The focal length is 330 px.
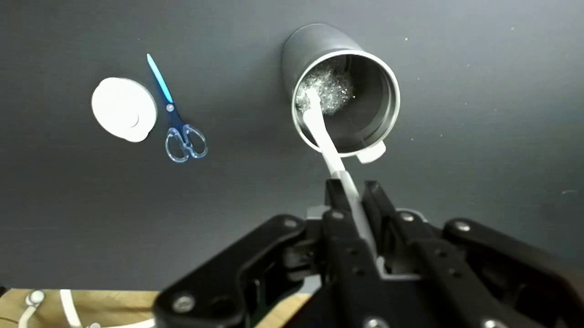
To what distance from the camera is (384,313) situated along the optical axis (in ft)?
0.24

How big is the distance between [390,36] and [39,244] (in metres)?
0.67

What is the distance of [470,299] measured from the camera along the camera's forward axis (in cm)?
7.7

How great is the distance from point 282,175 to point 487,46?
34.9 cm

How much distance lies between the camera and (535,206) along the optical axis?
1.935 ft

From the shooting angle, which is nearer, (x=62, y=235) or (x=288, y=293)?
(x=288, y=293)

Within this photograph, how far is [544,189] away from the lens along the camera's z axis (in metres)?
0.57

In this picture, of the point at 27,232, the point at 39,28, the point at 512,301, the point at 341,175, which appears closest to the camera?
the point at 512,301

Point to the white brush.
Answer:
(325,138)

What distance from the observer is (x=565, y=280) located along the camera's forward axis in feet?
0.31

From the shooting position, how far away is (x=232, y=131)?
0.51 meters

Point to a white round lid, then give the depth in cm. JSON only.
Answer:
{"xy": [124, 110], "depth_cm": 47.2}

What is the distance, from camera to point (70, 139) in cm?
50.3

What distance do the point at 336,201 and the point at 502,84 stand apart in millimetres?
467

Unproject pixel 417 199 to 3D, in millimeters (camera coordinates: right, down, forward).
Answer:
(213, 58, 575)

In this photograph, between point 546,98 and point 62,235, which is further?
point 62,235

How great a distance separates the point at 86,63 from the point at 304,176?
35.0 centimetres

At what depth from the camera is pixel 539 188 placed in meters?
0.57

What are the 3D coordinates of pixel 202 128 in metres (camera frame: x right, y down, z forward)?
(-0.136, -0.057, 0.502)
